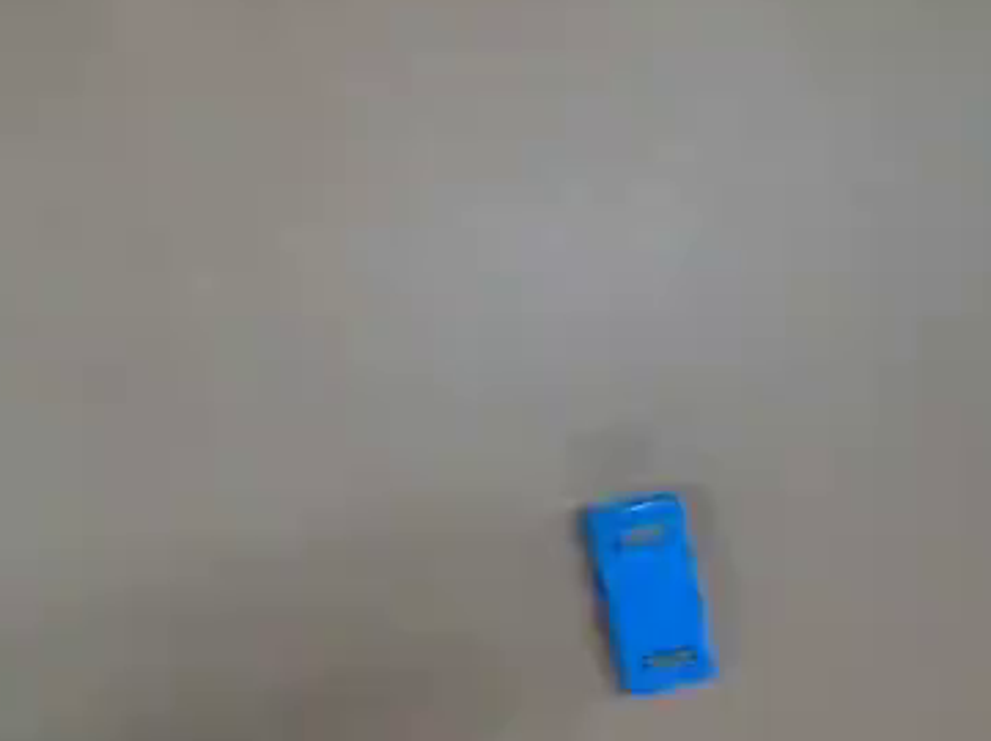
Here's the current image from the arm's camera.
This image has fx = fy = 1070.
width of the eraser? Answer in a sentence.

I'd estimate 0.06 m.

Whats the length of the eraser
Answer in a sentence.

I'd say 0.12 m.

